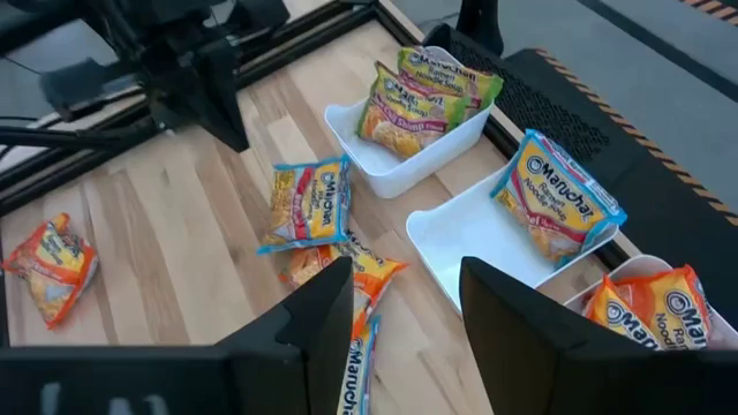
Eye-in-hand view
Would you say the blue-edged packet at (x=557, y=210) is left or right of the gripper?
right
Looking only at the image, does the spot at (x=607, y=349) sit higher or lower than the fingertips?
lower
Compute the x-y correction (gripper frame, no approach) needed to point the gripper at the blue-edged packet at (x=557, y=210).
right 0.191 m, down 0.087 m
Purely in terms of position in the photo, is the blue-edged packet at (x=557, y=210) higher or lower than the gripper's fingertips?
higher
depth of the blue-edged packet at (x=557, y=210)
0.409 m
